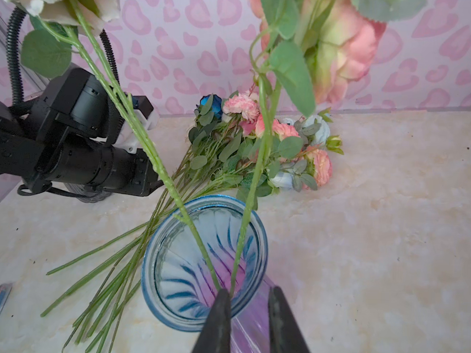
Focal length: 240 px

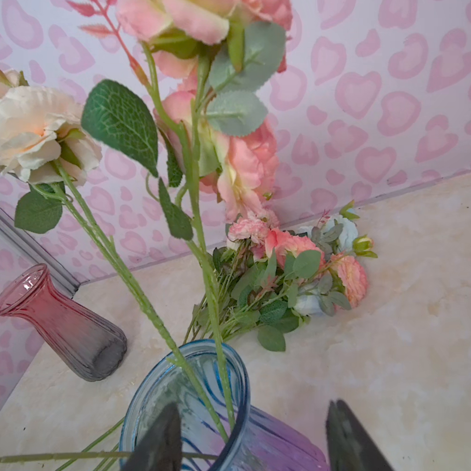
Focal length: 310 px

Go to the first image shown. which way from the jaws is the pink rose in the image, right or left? Right
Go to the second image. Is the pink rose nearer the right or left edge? Right
